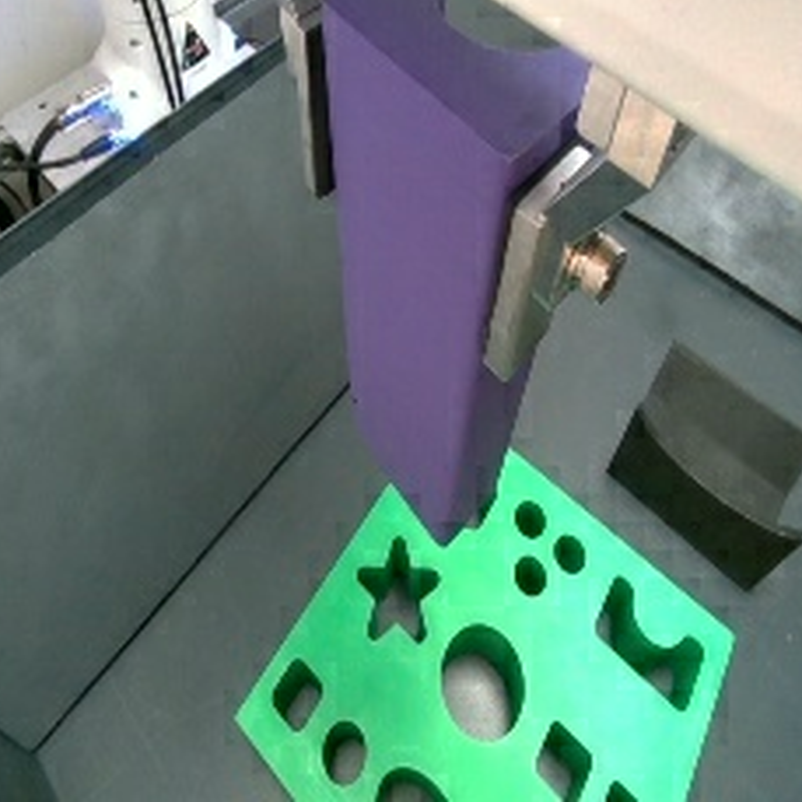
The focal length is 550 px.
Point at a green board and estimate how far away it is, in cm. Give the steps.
Position in the image: (611, 677)
Endpoints: (299, 626), (719, 626)
Apparent size = 719 − 299 = 420 px
True size ≈ 27.6 cm
Distance = focal length × true size / apparent size = 550 × 27.6 / 420 = 36.1 cm
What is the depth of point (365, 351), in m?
0.201
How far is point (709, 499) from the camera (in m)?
0.395
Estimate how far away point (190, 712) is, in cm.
38.5
